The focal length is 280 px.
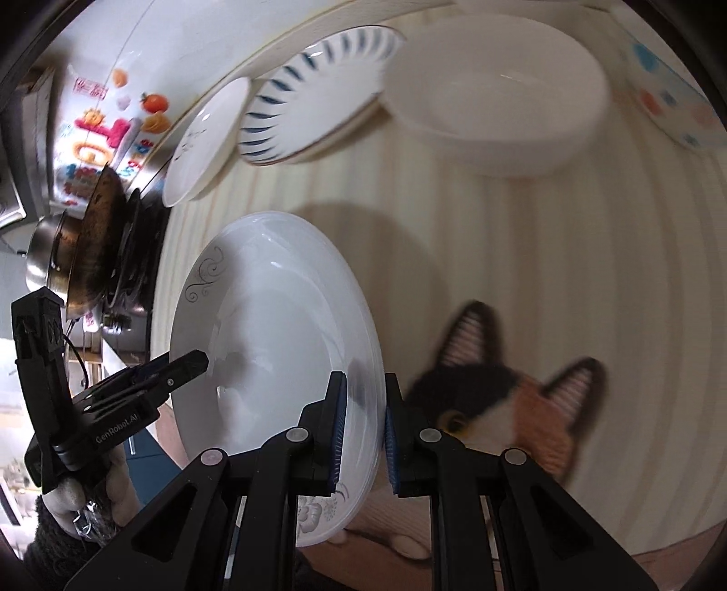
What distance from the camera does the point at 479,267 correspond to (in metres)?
0.130

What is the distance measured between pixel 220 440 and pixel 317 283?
0.480 ft

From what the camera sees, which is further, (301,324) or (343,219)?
(343,219)

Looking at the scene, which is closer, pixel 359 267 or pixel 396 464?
pixel 396 464

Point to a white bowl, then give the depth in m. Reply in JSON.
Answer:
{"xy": [495, 91], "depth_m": 0.128}

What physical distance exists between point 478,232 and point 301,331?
4.25 inches

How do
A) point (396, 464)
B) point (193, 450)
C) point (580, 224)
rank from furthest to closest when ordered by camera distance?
point (193, 450)
point (580, 224)
point (396, 464)

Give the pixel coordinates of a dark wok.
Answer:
(96, 246)

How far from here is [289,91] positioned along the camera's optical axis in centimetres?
22.9

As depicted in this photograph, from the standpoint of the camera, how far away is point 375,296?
0.517ft

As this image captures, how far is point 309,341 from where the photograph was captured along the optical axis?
0.147 m

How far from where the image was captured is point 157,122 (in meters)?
0.336

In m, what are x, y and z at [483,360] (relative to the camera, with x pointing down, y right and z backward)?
(0.025, 0.059, -0.125)

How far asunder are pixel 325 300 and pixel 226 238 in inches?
3.70

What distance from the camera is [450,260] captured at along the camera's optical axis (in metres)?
0.138

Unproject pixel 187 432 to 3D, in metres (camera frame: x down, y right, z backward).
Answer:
(0.097, -0.135, -0.173)

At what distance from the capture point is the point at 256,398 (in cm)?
16.7

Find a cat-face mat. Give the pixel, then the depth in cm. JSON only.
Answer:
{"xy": [509, 400], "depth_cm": 11.6}

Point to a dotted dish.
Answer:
(673, 87)

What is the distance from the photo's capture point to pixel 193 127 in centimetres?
32.3

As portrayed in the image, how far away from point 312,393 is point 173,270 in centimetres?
29.0
